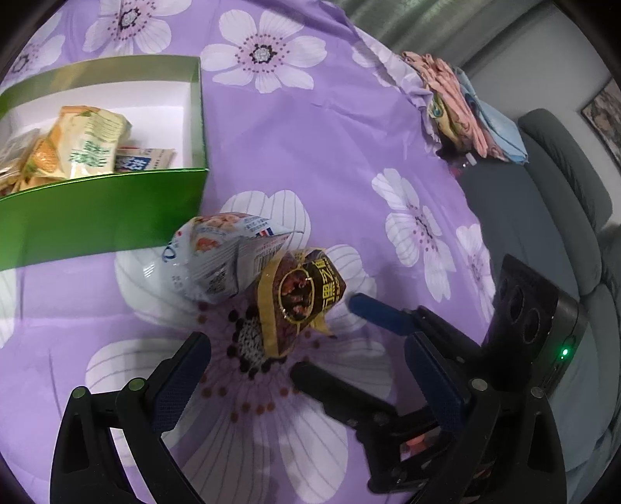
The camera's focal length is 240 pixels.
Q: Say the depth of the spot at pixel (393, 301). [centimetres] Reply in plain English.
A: From the viewpoint of this photo, the spot at pixel (393, 301) is 23.6cm away.
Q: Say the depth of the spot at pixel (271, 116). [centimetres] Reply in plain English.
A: From the viewpoint of this photo, the spot at pixel (271, 116) is 28.2cm away.
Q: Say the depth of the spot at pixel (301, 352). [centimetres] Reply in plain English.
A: From the viewpoint of this photo, the spot at pixel (301, 352) is 16.0cm away.
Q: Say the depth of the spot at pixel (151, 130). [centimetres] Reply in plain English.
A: From the viewpoint of this photo, the spot at pixel (151, 130) is 17.8cm away.
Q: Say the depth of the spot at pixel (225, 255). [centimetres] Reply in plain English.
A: From the viewpoint of this photo, the spot at pixel (225, 255) is 11.0cm away.
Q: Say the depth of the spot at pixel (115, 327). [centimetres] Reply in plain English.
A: From the viewpoint of this photo, the spot at pixel (115, 327) is 10.5cm away.
